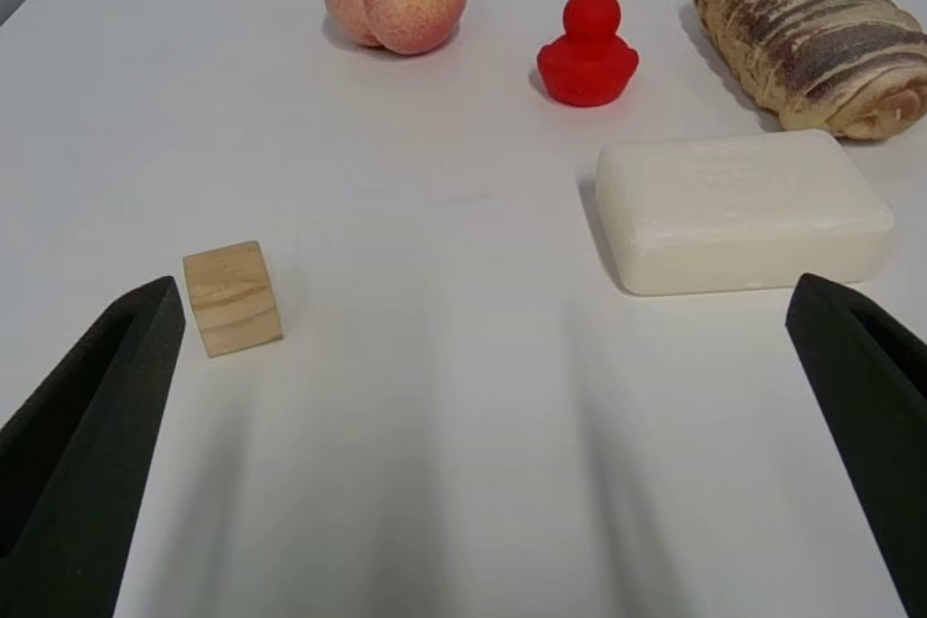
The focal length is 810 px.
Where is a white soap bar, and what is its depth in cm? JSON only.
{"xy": [737, 212], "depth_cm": 25.9}
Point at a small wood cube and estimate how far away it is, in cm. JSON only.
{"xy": [231, 304], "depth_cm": 24.8}
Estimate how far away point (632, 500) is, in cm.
21.1
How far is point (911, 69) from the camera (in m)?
0.309
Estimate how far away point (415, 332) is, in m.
0.263
